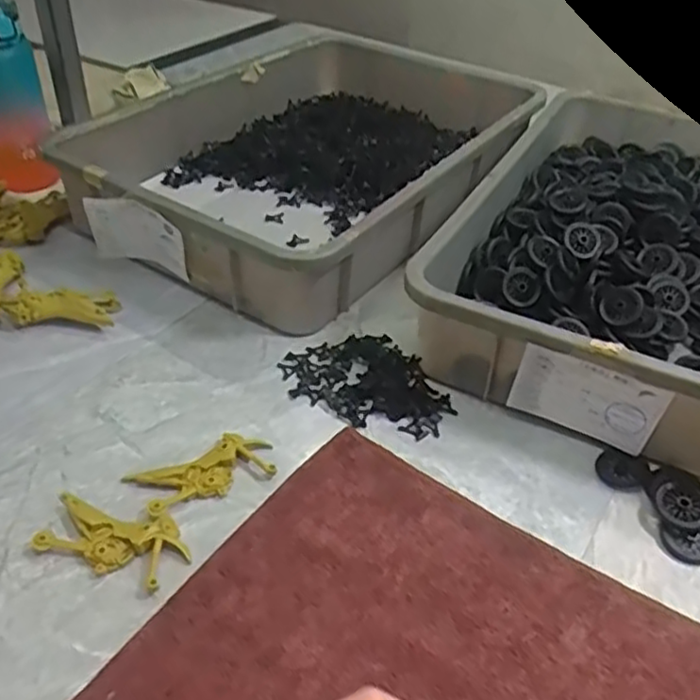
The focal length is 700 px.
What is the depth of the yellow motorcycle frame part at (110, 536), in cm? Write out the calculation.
Opposite edges: (30, 542), (190, 561)
Real size ~ 10.7 cm
Size in pixels = sqrt((190 - 30)**2 + (561 - 542)**2) = 161 px
Distance = focal length * real size / size in pixels = 700 * 10.7 / 161 = 46.5 cm
